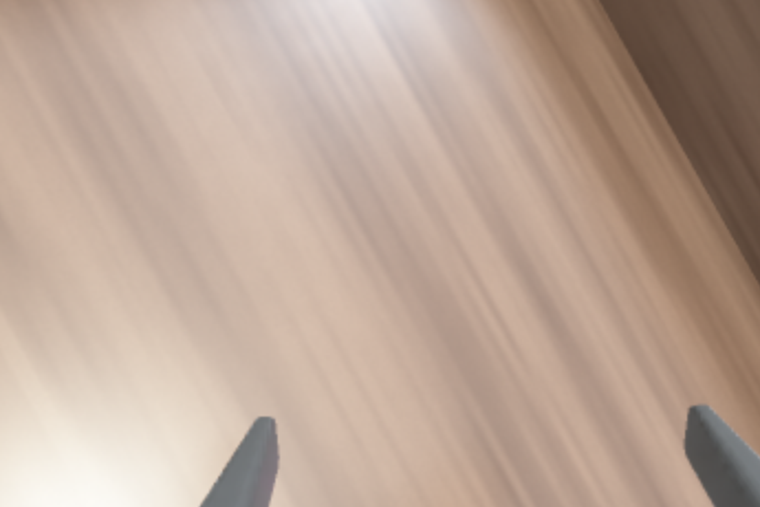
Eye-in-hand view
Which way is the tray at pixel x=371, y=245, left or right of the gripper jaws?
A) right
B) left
B) left

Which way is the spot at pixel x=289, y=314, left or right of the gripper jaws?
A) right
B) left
B) left

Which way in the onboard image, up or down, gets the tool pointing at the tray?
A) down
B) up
B) up

